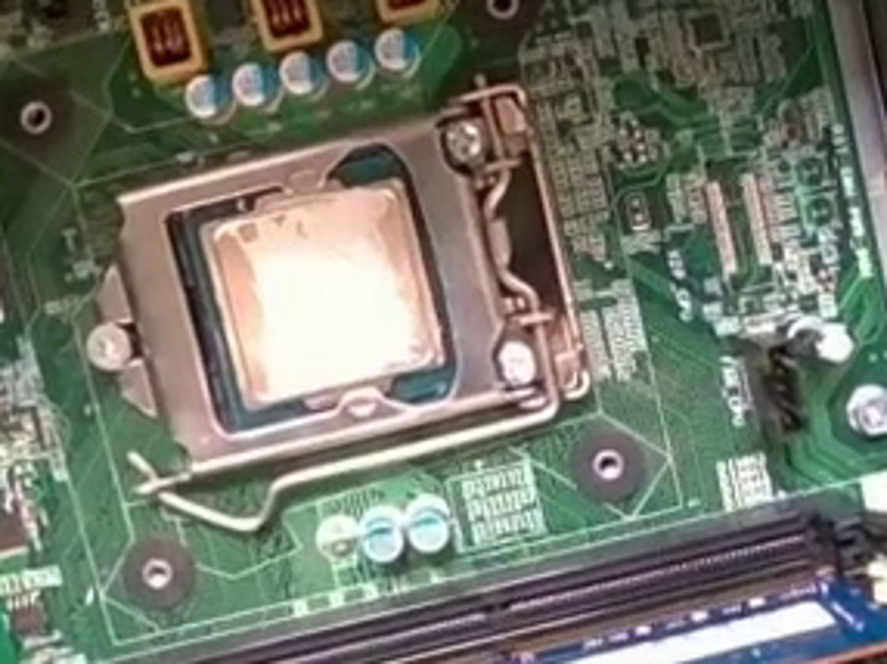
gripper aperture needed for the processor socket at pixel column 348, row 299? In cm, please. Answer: Approx. 5.0 cm.
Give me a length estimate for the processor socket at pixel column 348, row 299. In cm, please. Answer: Approx. 7.3 cm.
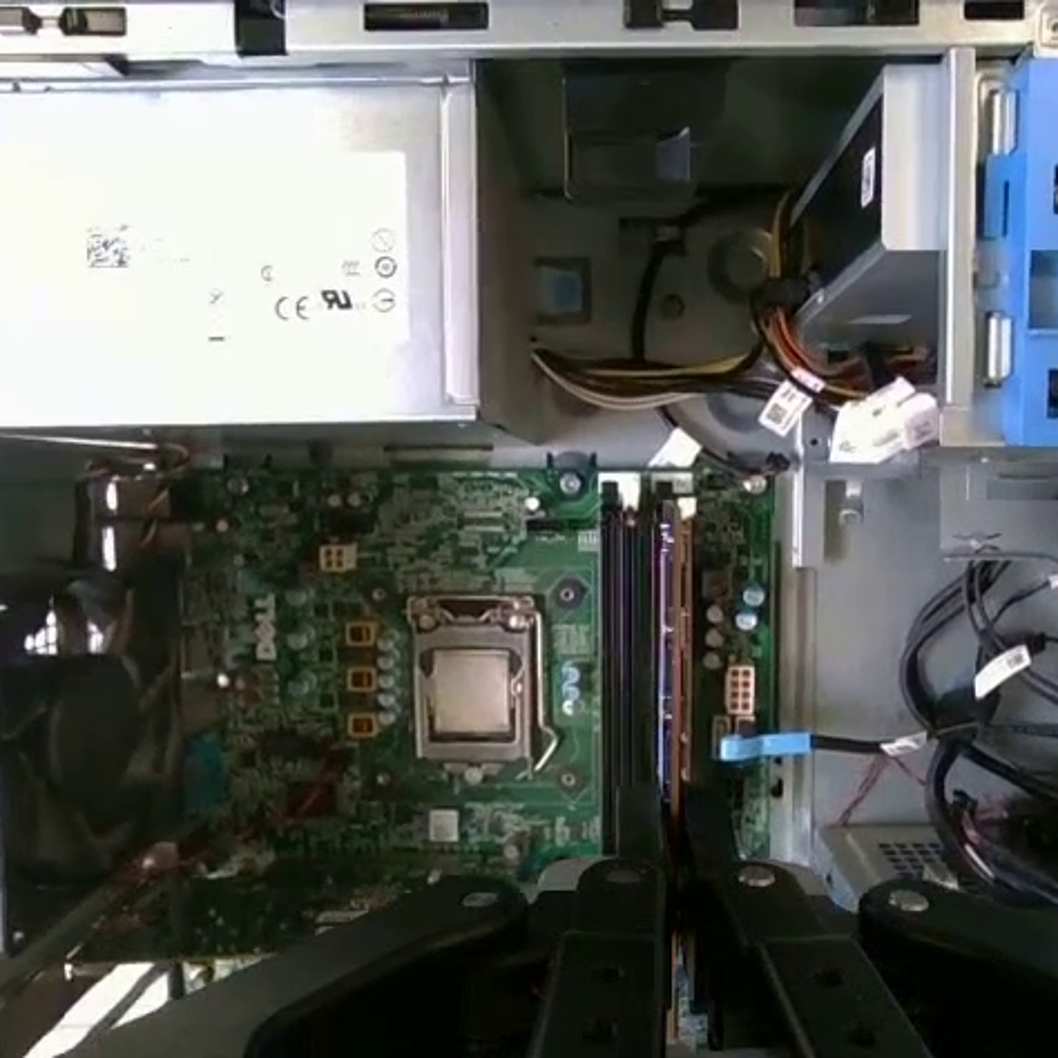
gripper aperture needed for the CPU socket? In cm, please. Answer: Approx. 4.9 cm.
